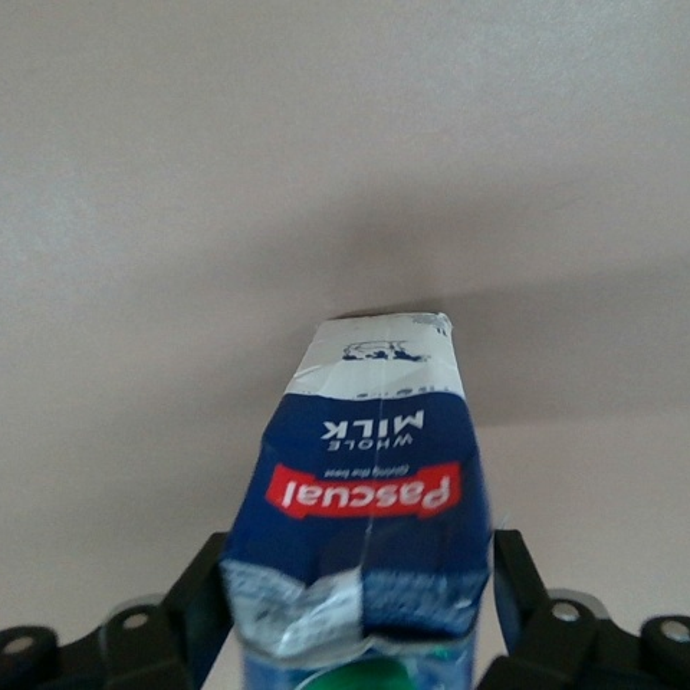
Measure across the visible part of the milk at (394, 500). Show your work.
Actual size: about 6.2 cm
Edge pixels: (243, 500), (486, 500)
Apparent size = 486 - 243 = 243 px
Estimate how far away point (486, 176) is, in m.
0.28
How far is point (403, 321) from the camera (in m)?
0.29
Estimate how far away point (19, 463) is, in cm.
39.0
